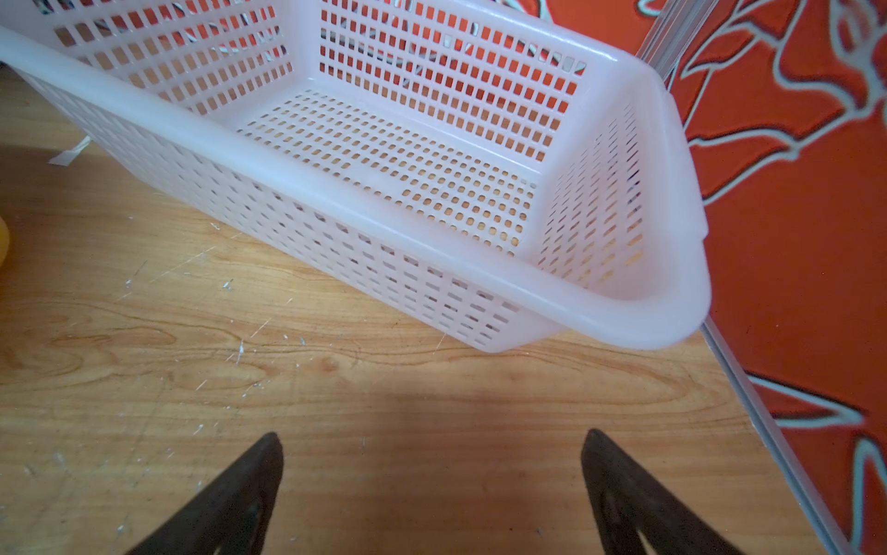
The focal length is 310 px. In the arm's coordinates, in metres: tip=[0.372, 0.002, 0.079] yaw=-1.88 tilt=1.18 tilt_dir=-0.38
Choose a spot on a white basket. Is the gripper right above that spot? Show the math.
White basket: at (441, 147)
Spot straight below the gripper: (411, 485)
Gap right in the picture ≈ 0.013 m
Gap up in the picture ≈ 0.265 m
Picture right, in the arm's axes = (cos(yaw), sin(yaw)) = (cos(-1.88), sin(-1.88)) = (-0.304, -0.953)
Picture up, in the arm's axes = (-sin(yaw), cos(yaw)) = (0.953, -0.304)
Move = gap right × picture right + gap up × picture up = 0.013 × (-0.304, -0.953) + 0.265 × (0.953, -0.304) = (0.249, -0.093) m
New position = tip + move = (0.372, 0.002) + (0.249, -0.093) = (0.621, -0.091) m
Length of the move = √(0.249² + (-0.093)²) = 0.266 m
Lined up (within 0.02 m)? 0.266 ≥ 0.02, so no
